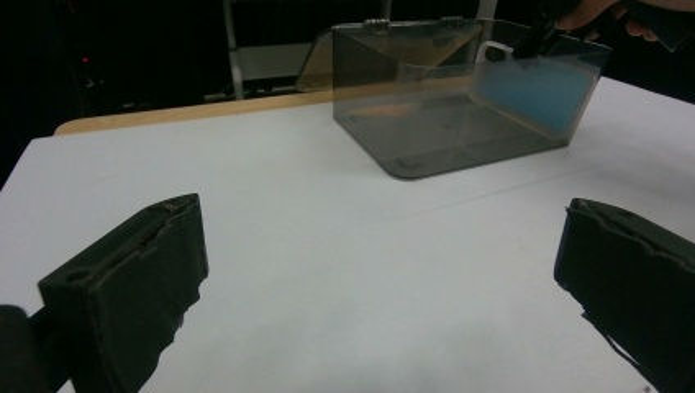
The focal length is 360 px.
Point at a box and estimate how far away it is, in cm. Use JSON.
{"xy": [448, 107], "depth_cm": 28.3}
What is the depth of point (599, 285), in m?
0.08
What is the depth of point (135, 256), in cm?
6.2
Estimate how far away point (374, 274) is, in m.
0.23
